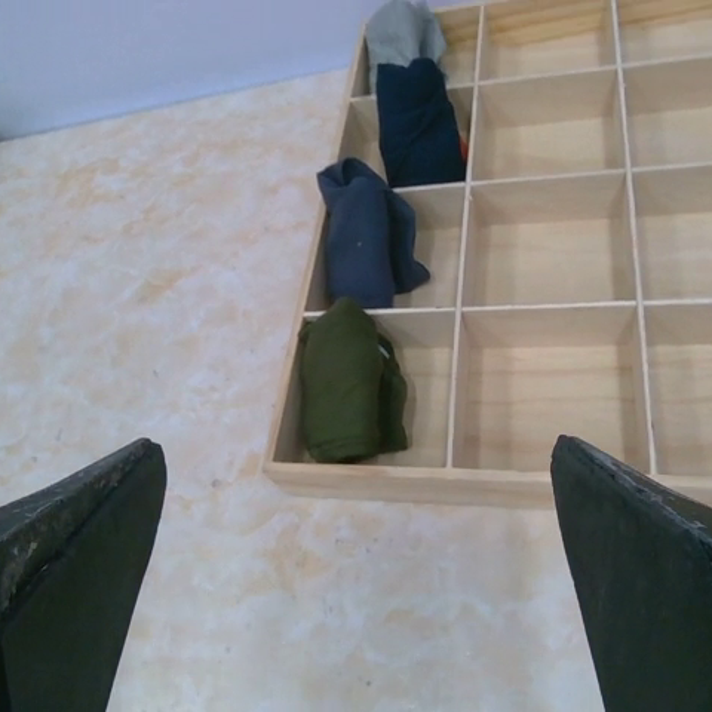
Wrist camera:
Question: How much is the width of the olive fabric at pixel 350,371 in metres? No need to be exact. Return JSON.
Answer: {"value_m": 0.07}

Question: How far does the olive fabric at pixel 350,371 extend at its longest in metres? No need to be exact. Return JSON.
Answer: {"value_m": 0.10}

